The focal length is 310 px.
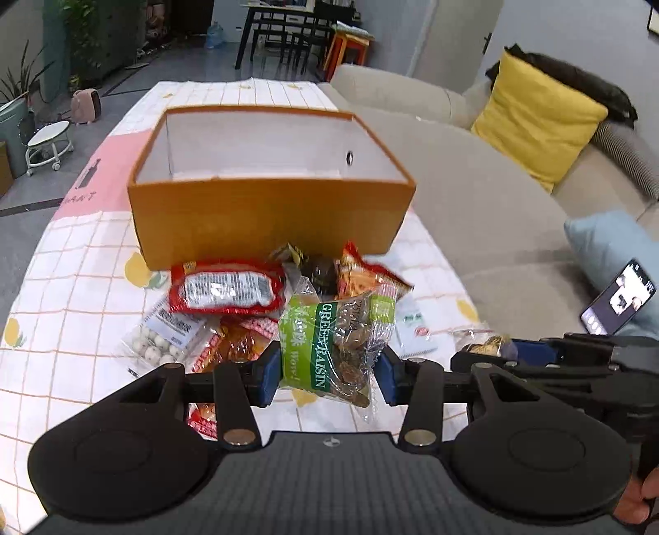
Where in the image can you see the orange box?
(268, 214)

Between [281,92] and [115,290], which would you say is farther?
[281,92]

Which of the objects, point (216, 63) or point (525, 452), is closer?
point (525, 452)

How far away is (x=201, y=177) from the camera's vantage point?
429mm

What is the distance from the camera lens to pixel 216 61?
270.8cm

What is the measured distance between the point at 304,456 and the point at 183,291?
0.759 ft

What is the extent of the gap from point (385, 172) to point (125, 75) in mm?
3470

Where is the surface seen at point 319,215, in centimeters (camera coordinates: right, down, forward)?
(-1.2, -6.1, 30.8)

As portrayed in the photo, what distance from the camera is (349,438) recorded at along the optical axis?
61 mm

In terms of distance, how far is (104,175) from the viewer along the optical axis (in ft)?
1.283

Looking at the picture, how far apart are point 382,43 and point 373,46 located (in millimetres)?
201

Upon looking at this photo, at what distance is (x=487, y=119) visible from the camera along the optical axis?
922 millimetres

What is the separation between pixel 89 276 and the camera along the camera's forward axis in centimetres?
27.2

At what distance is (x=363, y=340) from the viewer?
0.135 metres

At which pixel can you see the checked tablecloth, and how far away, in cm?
(74, 296), 25.0 cm

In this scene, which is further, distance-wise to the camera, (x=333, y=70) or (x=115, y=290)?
(x=333, y=70)

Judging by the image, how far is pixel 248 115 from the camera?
0.391 metres

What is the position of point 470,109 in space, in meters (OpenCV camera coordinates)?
(0.595, -0.713, 1.073)

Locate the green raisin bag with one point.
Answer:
(336, 344)

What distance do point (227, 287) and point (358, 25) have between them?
342.7 centimetres
